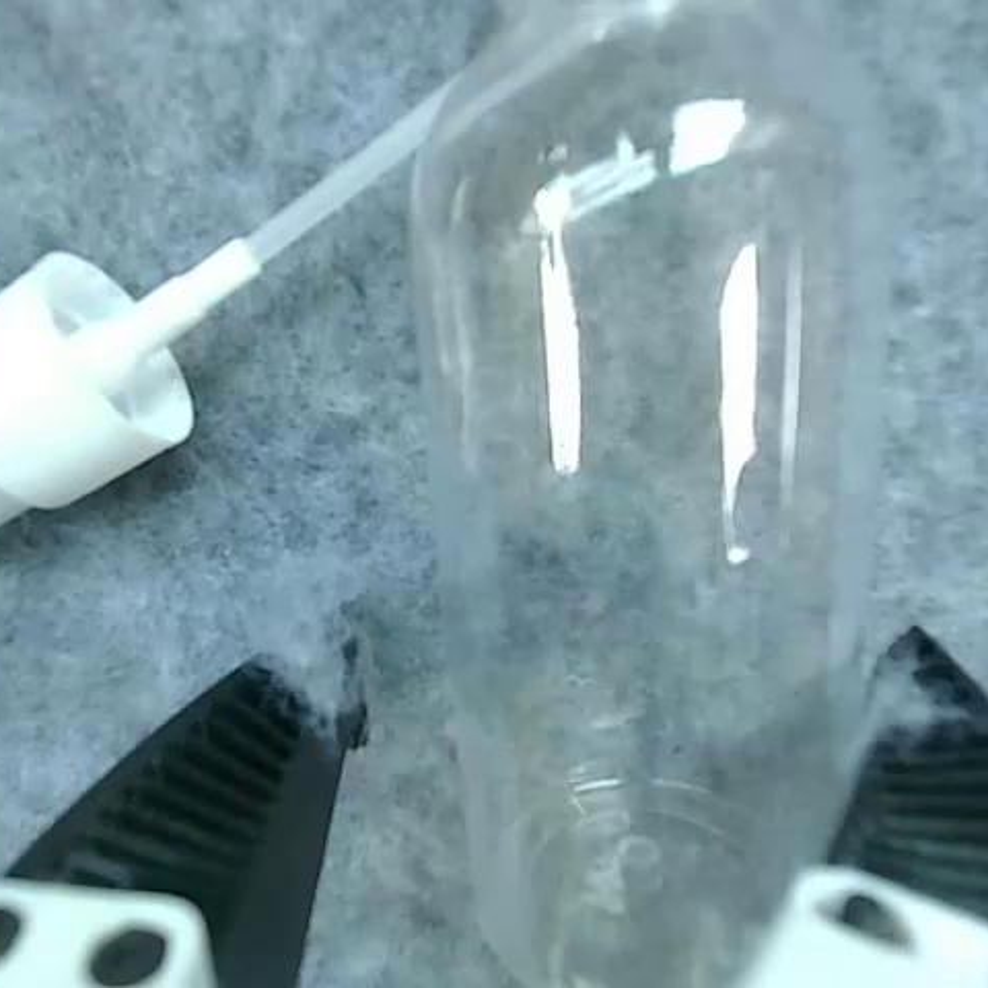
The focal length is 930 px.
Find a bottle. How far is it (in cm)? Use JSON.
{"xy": [649, 245], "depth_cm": 10.1}
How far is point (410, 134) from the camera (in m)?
0.10
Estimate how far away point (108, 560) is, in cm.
12.1
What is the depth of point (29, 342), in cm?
9.3
